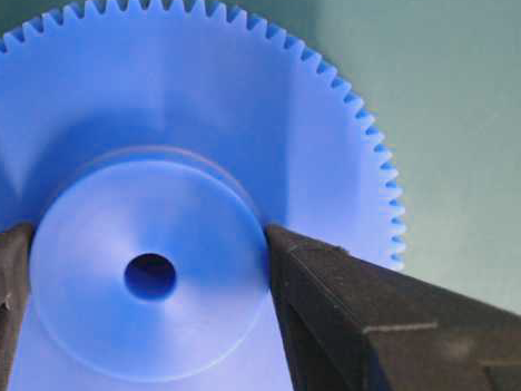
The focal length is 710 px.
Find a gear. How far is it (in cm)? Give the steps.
Location: (151, 132)
Edges: (27, 313), (353, 94)
Size in pixels = √((353 - 27)² + (313 - 94)²) = 393 px
Physical size ≈ 9.1 cm
Depth = focal length · physical size / size in pixels = 710 · 9.1 / 393 = 16.4 cm
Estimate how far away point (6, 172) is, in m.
0.160
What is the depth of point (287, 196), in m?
0.163
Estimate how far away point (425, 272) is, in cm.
19.5
